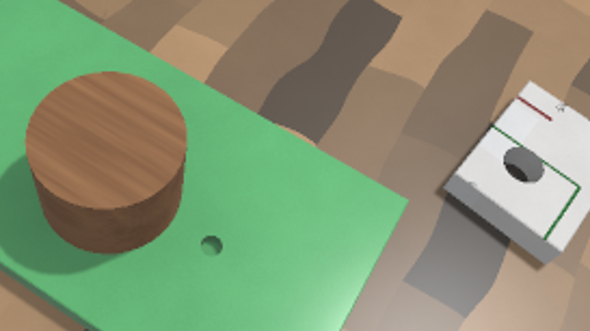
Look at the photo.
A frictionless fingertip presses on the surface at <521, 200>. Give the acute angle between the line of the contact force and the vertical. 0 deg
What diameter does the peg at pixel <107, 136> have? 51 mm
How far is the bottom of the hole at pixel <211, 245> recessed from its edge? 5 mm
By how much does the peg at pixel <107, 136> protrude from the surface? 36 mm
